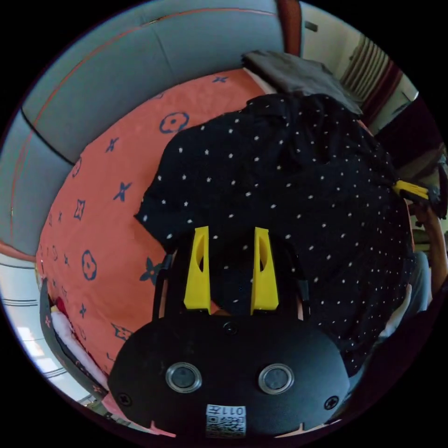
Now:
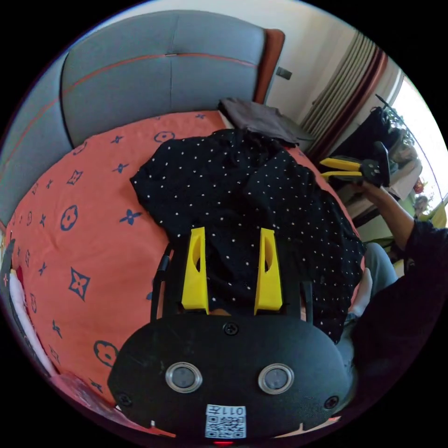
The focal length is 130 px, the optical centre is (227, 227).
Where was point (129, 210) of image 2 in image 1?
[149, 264]
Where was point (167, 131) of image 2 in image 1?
[176, 112]
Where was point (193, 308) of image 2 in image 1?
on the gripper
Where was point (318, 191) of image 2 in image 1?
[393, 197]
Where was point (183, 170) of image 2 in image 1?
[212, 185]
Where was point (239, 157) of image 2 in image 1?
[299, 144]
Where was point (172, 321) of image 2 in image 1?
on the gripper
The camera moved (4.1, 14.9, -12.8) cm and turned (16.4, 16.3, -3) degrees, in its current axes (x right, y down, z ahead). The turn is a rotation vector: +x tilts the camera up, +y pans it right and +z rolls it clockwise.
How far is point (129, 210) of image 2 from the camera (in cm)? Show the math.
Match in image 1: (149, 264)
Lens distortion: too large to triangulate
Estimated depth ≈ 26.4 cm
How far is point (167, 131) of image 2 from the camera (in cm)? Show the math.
Match in image 1: (176, 112)
Lens distortion: too large to triangulate
Estimated depth ≈ 42.1 cm
